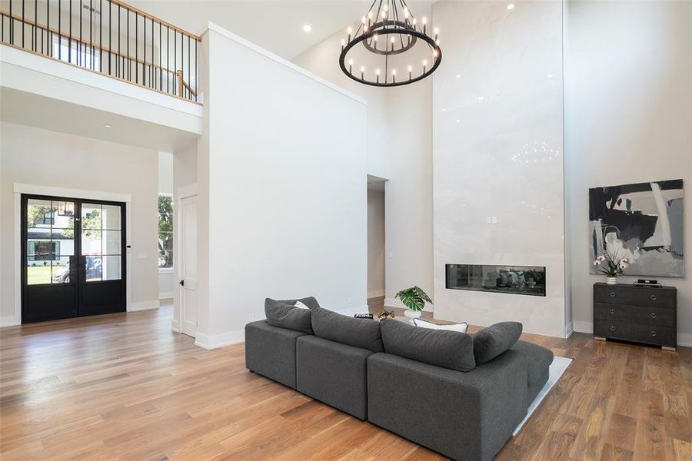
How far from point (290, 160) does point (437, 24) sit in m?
3.89

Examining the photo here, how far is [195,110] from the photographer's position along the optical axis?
16.3 feet

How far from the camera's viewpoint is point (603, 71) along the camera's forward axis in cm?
538

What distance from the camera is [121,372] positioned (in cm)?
389

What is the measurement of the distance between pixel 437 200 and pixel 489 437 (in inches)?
188

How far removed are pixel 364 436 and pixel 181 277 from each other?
4.26m

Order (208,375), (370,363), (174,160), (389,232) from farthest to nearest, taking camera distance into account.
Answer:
(389,232) > (174,160) > (208,375) > (370,363)

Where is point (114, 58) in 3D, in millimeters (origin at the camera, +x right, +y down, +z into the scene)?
(-5336, -3955, 8086)

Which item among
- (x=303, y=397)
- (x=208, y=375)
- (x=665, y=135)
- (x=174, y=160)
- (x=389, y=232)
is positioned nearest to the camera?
(x=303, y=397)

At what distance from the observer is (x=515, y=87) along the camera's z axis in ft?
18.7

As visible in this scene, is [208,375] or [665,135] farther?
[665,135]

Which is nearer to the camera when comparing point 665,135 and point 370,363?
point 370,363

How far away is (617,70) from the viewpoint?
5270mm

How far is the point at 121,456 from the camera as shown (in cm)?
233

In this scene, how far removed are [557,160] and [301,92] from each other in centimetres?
427

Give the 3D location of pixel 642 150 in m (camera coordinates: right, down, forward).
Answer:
(4.27, -1.16, 5.06)

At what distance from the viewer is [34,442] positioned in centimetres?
250

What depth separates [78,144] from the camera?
6977 mm

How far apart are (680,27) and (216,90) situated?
646 centimetres

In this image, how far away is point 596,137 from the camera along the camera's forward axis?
5.42 m

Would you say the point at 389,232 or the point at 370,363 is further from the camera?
the point at 389,232

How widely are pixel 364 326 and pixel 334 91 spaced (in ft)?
17.1

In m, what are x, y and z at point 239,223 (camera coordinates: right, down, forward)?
(-1.57, -0.10, 5.18)
